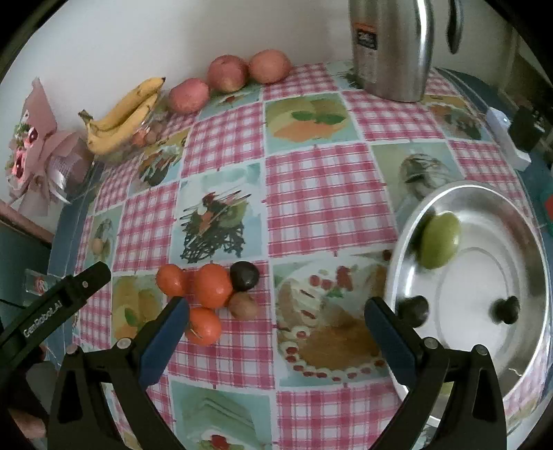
Prompt: What depth would a depth sensor at the camera report for the table @ [311, 194]?
[A] 33.6 centimetres
[B] 53.5 centimetres
[C] 85.3 centimetres
[D] 21.1 centimetres
Response: D

Prompt: Checking: how far is the green fruit @ [440, 239] from my camera right now?
[A] 112.4 centimetres
[B] 55.4 centimetres
[C] 13.5 centimetres
[D] 27.3 centimetres
Response: C

Prompt: How much distance separates the camera from the dark round fruit @ [244, 276]?
[A] 18.0 centimetres
[B] 12.5 centimetres
[C] 25.8 centimetres
Response: A

Prompt: Now find how far the table @ [311, 194] is from the spot at [291, 61].
[A] 31.5 centimetres
[B] 19.5 centimetres
Response: A

Prompt: Tell me if the spot at [257, 153] is nearer to the camera than 40 centimetres.
[A] No
[B] Yes
Response: B

Prompt: How far back from the lens is the spot at [291, 61]?
[A] 136.2 centimetres
[B] 287.1 centimetres
[C] 30.6 centimetres
[D] 64.6 centimetres
Response: C

Prompt: Which is further into the scene, the brown kiwi-like fruit @ [243, 305] or the spot at [113, 204]?
[A] the brown kiwi-like fruit @ [243, 305]
[B] the spot at [113, 204]
Response: B

